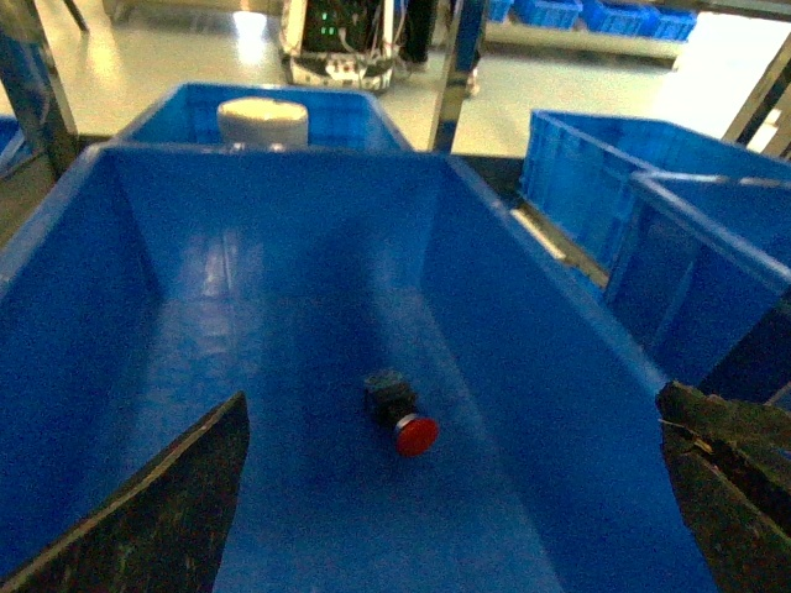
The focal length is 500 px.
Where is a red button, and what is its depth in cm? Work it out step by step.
Pixel: (418, 435)
Opposite edges: (400, 454), (433, 421)
Size in pixels = √((433 - 400)² + (454 - 421)²) = 47 px
True size ≈ 3.7 cm
Distance from the camera = focal length · true size / size in pixels = 500 · 3.7 / 47 = 39.4 cm
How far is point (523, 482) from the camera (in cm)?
38.0
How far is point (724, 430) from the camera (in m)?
0.08
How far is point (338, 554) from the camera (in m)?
0.34
